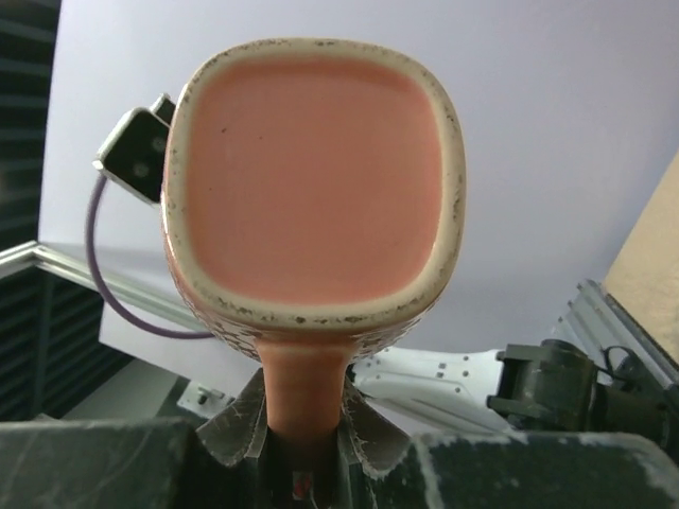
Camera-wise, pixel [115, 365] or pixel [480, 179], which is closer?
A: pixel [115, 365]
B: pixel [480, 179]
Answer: B
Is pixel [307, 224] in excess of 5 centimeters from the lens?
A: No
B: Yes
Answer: B
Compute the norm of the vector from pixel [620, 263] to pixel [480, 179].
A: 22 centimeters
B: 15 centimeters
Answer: A
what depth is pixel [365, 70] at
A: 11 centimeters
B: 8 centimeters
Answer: B
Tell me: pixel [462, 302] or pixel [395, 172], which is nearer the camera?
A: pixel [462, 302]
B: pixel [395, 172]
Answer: B
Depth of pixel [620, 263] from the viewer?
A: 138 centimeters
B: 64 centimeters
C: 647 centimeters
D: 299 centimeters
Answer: B
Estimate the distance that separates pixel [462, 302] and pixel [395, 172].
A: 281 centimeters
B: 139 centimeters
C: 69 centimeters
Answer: C
